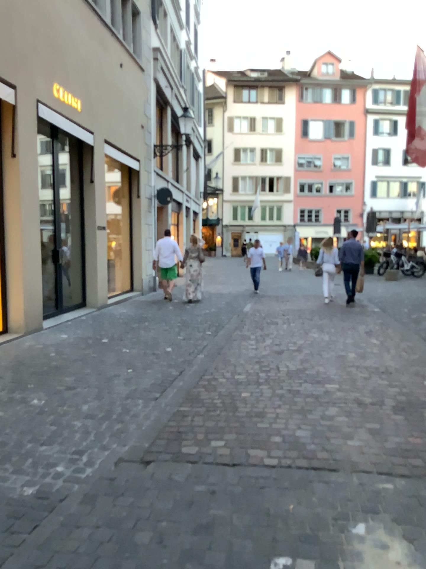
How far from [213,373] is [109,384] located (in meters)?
1.05

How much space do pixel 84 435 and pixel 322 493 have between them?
1713 millimetres

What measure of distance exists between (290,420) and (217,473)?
99cm

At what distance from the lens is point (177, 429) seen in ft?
11.2

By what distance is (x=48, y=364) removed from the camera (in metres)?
4.93

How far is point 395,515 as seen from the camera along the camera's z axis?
7.45 ft

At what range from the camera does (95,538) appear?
215 centimetres

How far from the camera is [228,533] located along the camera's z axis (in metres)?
2.16

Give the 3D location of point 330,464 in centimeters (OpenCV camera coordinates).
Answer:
(72, 112, 283)

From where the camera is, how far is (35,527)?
2.23 m

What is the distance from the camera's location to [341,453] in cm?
298

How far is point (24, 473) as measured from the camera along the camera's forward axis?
275 centimetres

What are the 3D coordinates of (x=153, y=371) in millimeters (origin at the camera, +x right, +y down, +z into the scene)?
(-614, 966, 4879)

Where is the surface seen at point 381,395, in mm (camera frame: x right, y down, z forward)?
(1473, 1018, 4070)

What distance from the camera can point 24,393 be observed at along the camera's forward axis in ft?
13.5
